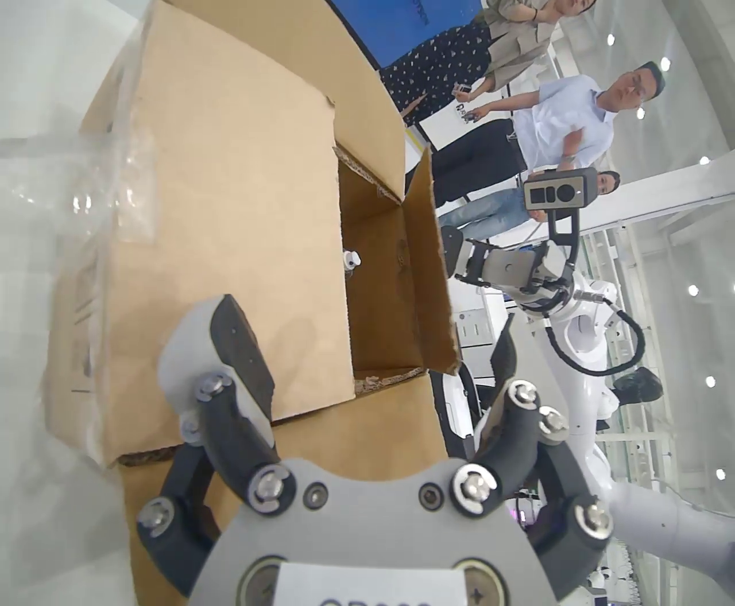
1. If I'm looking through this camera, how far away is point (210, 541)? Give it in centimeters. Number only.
6.5
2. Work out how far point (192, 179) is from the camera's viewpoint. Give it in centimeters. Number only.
13.2
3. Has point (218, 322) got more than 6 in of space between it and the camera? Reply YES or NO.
NO
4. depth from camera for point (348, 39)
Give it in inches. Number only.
10.5
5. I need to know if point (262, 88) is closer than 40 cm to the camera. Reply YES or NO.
YES
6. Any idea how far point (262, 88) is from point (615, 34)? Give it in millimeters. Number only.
6861
